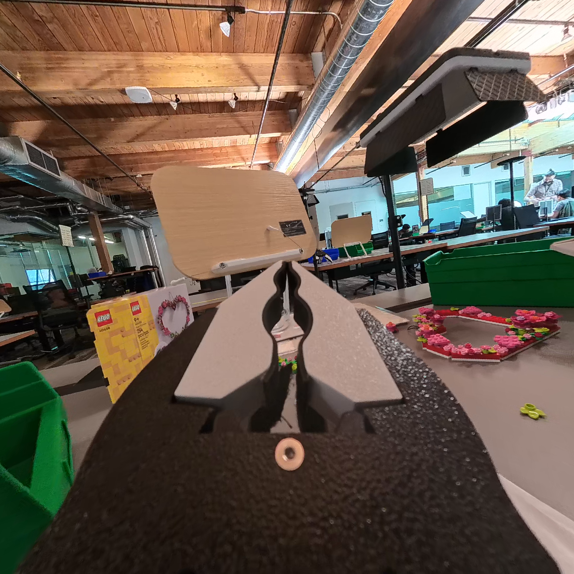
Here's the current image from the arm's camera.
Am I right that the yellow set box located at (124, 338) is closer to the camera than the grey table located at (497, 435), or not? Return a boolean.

false

